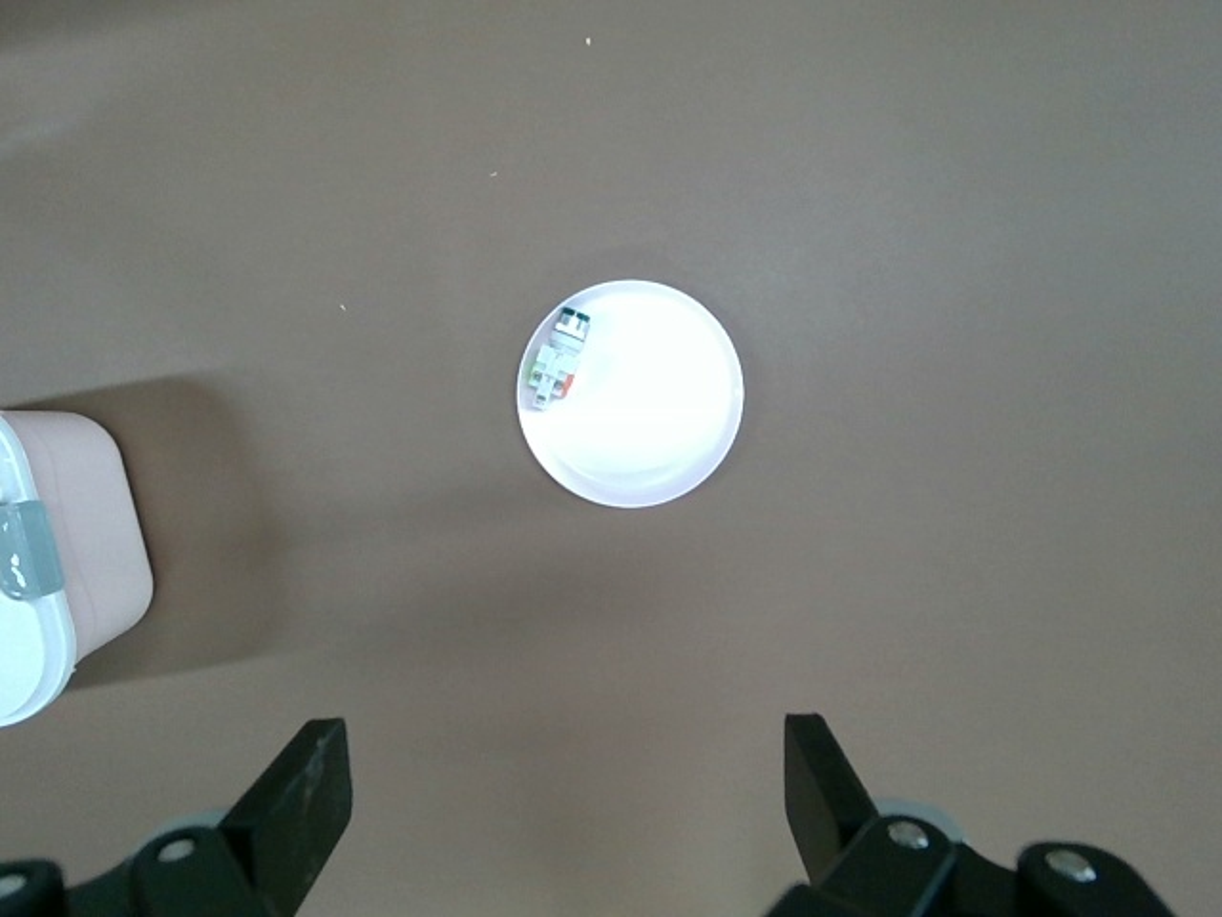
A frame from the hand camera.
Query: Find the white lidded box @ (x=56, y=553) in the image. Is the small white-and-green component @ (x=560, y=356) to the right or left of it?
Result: right
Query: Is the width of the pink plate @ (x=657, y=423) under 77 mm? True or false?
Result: False
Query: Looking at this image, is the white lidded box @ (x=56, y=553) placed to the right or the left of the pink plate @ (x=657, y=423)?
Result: left
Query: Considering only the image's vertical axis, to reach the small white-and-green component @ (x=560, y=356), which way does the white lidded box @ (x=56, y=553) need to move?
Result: up
